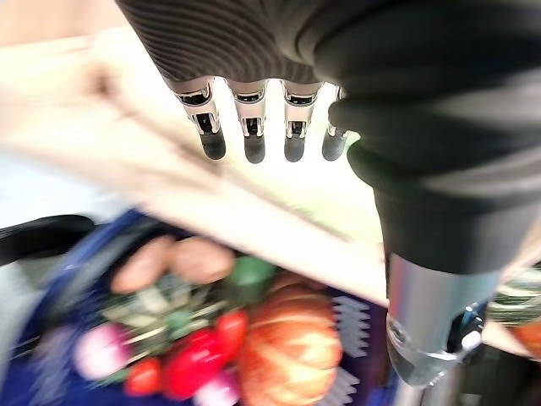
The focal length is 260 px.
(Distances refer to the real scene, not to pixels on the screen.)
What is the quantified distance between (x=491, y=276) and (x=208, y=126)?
0.433 feet

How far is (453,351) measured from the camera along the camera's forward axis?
72mm

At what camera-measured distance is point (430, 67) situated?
0.043 m

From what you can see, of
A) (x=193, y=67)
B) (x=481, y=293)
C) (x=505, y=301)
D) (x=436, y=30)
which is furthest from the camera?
(x=505, y=301)

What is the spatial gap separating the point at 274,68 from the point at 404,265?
67 millimetres

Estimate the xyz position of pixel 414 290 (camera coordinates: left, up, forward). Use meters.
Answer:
(-0.035, -0.018, 0.067)

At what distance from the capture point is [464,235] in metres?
0.054

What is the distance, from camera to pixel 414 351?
77 millimetres

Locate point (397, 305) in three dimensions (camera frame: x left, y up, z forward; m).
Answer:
(-0.034, -0.024, 0.075)

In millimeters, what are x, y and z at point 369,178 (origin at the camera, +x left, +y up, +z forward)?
(-22, 10, 63)

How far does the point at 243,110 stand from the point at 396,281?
0.355ft

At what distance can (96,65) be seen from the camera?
174 millimetres

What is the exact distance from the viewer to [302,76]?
0.271ft

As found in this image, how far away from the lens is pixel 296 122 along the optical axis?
0.146m

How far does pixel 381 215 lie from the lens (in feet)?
0.218

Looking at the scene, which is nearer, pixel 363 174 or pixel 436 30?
pixel 436 30

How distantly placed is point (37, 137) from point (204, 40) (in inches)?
5.41

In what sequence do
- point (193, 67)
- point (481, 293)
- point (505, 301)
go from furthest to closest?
1. point (505, 301)
2. point (193, 67)
3. point (481, 293)

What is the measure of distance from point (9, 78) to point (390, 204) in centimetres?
19.9

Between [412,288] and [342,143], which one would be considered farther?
[342,143]

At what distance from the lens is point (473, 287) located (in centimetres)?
6.0

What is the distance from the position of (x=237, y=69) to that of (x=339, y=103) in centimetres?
3.7
